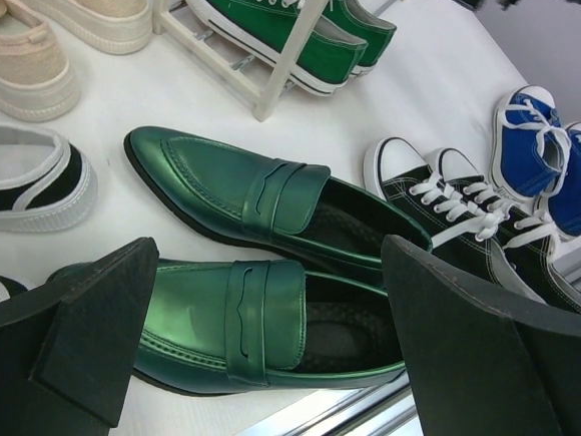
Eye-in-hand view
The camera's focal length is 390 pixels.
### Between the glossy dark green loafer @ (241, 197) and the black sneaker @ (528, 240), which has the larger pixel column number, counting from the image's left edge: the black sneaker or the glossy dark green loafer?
the black sneaker

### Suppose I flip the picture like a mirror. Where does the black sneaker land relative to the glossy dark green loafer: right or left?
left

